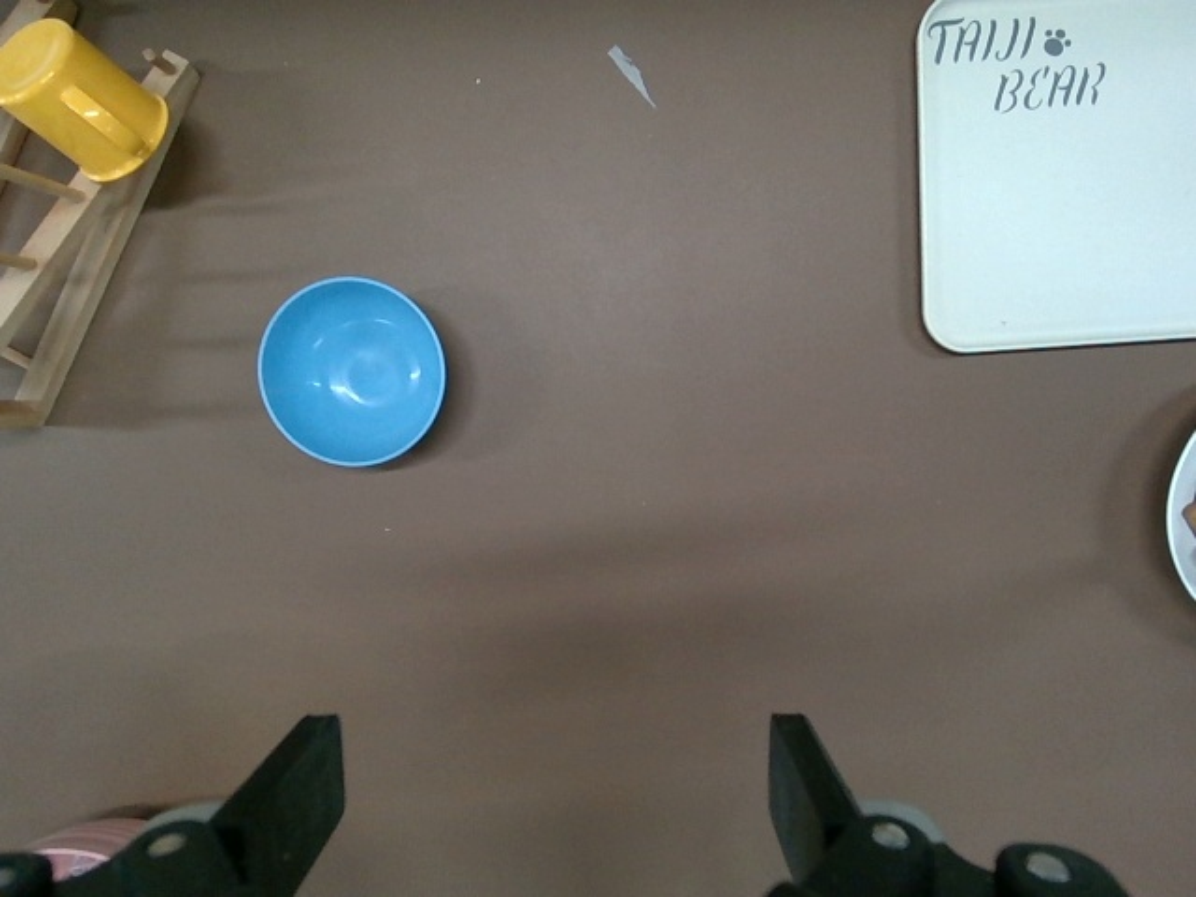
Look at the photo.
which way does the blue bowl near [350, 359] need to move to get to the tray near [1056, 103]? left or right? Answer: right
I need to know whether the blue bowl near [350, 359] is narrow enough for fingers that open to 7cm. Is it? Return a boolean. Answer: false
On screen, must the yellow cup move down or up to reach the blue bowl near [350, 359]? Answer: down
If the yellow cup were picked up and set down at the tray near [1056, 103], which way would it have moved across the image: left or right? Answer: right
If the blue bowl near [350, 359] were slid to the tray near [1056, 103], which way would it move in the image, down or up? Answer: up
